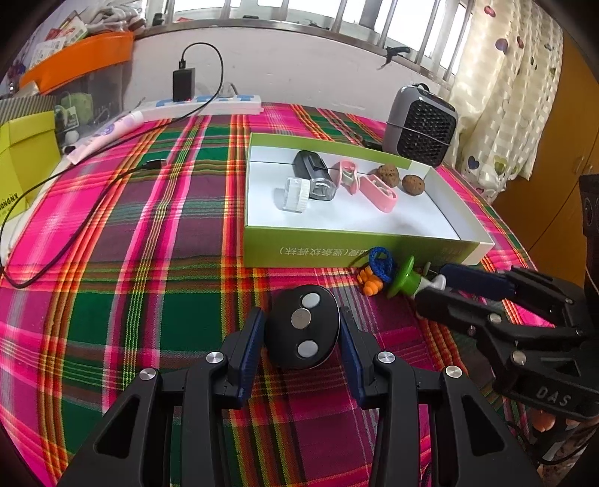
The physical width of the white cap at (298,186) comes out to 0.7 in.
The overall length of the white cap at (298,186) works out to 1.1 in.
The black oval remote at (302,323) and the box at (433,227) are 7.7 in apart.
